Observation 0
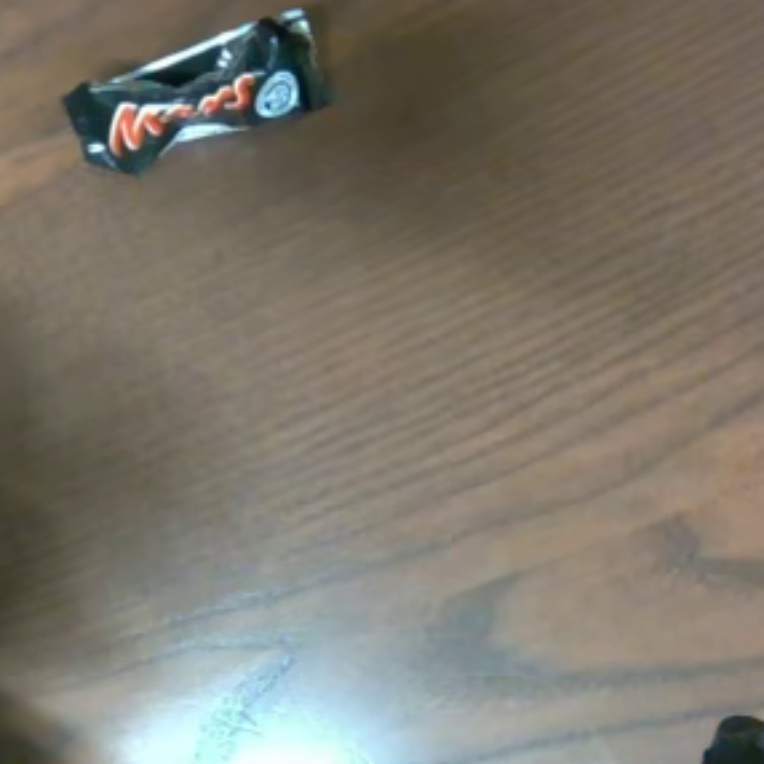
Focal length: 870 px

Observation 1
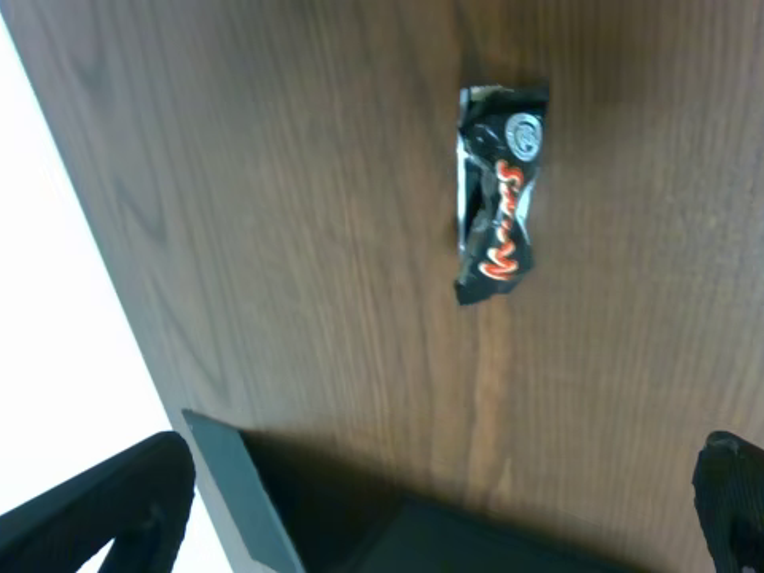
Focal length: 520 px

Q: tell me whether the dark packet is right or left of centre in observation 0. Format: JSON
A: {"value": "left"}
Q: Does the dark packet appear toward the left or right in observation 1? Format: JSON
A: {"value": "right"}
